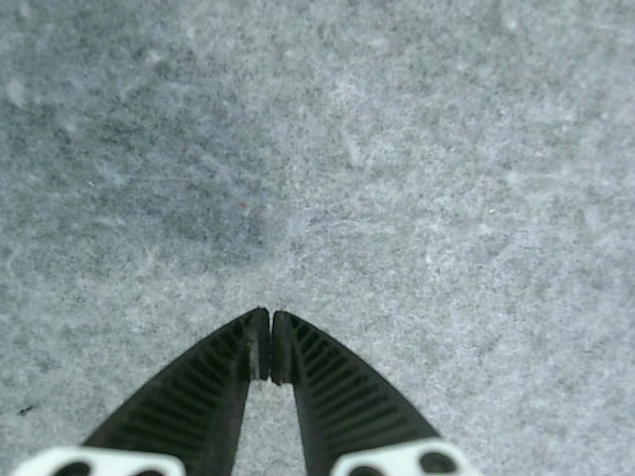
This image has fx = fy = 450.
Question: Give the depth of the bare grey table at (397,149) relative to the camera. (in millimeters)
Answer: About 142 millimeters

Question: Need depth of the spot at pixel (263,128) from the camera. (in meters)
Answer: About 0.140 meters

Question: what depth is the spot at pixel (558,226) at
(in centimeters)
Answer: About 14.7 centimeters

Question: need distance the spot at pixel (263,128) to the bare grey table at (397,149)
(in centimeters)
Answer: About 4.2 centimeters

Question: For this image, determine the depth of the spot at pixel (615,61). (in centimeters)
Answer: About 13.8 centimeters

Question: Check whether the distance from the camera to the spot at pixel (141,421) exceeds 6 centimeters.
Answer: Yes

